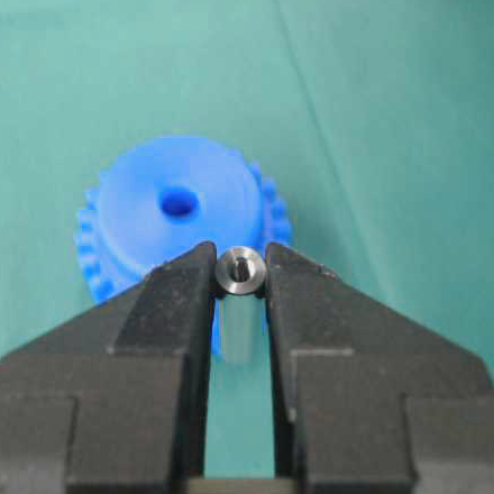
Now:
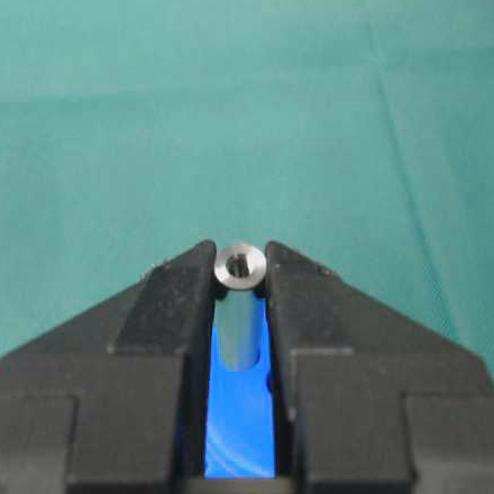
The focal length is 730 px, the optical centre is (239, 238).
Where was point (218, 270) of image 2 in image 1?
moved
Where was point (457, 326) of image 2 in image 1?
[344, 177]
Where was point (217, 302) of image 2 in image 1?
moved
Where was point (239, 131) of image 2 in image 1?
[147, 33]
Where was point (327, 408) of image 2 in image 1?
on the gripper
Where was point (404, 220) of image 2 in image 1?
[297, 96]
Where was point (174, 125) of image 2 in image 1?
[87, 30]
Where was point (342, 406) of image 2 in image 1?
on the gripper
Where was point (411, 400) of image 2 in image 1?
on the gripper
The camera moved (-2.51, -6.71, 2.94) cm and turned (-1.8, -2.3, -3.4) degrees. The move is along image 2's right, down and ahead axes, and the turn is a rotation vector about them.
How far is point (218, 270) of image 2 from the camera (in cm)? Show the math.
Same point in image 1: it moved, so can't triangulate
Estimated depth ≈ 13.8 cm
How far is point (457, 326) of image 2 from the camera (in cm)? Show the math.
Same point in image 1: (344, 177)
Lens distortion: small
Corrected for the turn = (344, 177) rotated by (1.8, 2.3, 3.4) degrees = (379, 161)
Disparity in y = 161 - 326 = -165 px
Pixels from centre = 161 - 238 = -77 px
Depth = (focal length × move down - pixels from centre × move ahead) / disparity = (730 × (-6.71) - (-77) × 2.94) / (-165) = (-4898.3 - (-226.38)) / (-165) = -4671.92 / (-165) = 28.3 cm
